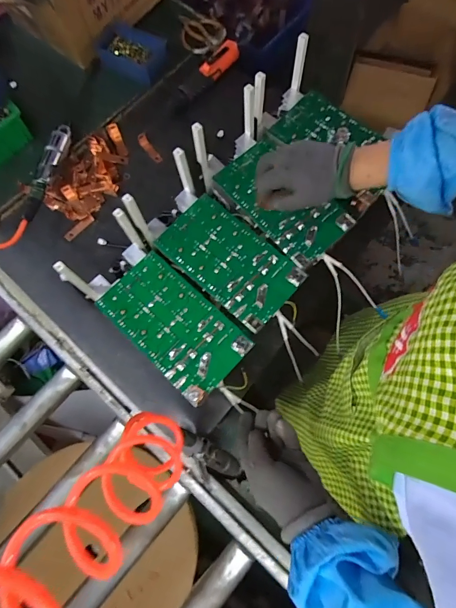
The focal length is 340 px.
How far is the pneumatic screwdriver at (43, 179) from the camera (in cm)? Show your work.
Edge pixels: (67, 125), (23, 217)
Actual size parallel to the image plane ≈ 20.6 cm
Apparent size = sqrt((67 - 23)^2 + (217 - 125)^2) = 102 px
Depth = focal length * actual size / apparent size = 340 * 20.6 / 102 = 68.7 cm
